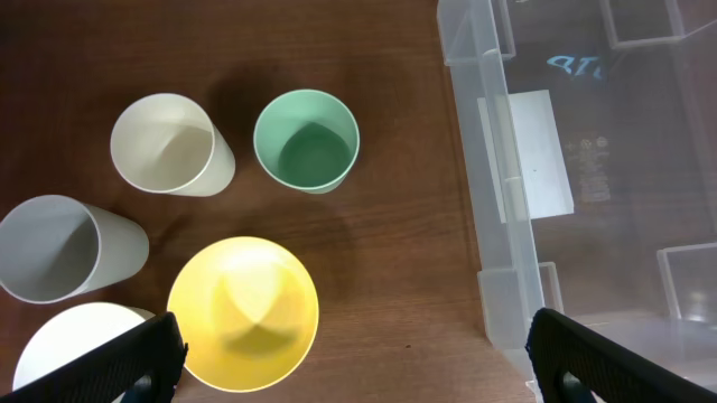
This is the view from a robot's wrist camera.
The surface at (x=22, y=81) sits 0.36 meters from the camera.
From where the picture was taken, the surface at (x=673, y=71) is about 0.36 meters away.
Taking depth into account, the surface at (x=22, y=81) and the surface at (x=106, y=38) are 0.09 meters apart.
The range from the camera to the surface at (x=82, y=55) is 0.37 meters.
The z-distance from the camera to the surface at (x=106, y=38) is 0.37 meters.
The z-distance from the camera to the surface at (x=326, y=119) is 0.31 meters.
The range from the camera to the surface at (x=106, y=151) is 0.35 meters.
